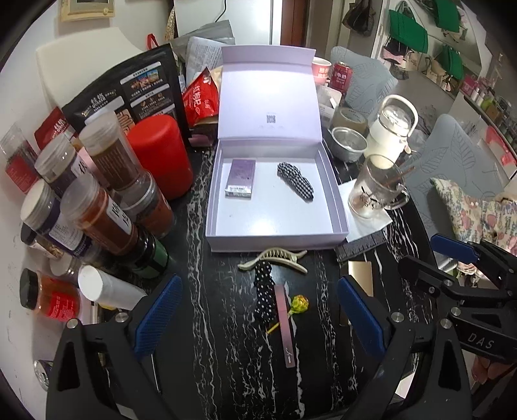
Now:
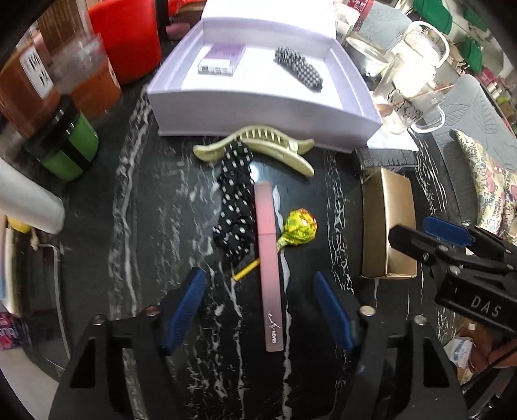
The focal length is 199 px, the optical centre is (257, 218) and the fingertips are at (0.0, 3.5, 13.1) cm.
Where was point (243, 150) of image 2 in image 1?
[266, 267]
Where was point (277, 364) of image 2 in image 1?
[293, 376]
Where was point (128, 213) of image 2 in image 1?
[202, 302]
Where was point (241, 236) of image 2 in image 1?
[269, 313]
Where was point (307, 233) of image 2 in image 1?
[302, 307]
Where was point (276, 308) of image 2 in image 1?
[289, 344]
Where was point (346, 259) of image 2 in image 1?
[329, 316]
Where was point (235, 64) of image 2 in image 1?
[251, 186]
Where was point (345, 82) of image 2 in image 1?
[330, 192]
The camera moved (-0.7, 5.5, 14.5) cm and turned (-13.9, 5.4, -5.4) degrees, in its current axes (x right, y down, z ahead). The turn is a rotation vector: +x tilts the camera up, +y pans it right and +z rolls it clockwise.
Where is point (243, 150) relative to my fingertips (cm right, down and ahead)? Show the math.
Match in image 1: (266, 267)
Lens distortion: small
Corrected for the turn = (266, 267) rotated by (13.9, -5.4, 5.4) degrees = (245, 218)
Parallax in y = 218 - 150 = 68 px
Pixels from centre = 218 - 218 = 0 px
Depth = (focal length * move down - pixels from centre * move ahead) / parallax = (199 * 5.5 - 0 * 14.5) / 68 = (1094.5 - 0) / 68 = 1094.5 / 68 = 16.1 cm
Right of the camera: about -1.2 cm
Down from the camera: about -5.7 cm
Offset = (right, down, depth) - fingertips = (-1.2, -5.7, 16.1) - (0.0, 3.5, 13.1) = (-1.2, -9.2, 3.0) cm
Is that point where the fingertips would close? no
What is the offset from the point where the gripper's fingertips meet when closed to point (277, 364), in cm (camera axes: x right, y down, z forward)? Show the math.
Match in image 1: (293, 376)
Lens distortion: too large to triangulate
Depth by eye: about 13.3 cm
Right of the camera: about 1.6 cm
Down from the camera: about 12.3 cm
Offset = (right, down, depth) - fingertips = (1.6, 12.3, 13.3) - (0.0, 3.5, 13.1) = (1.6, 8.8, 0.2) cm
Is that point where the fingertips would close? no
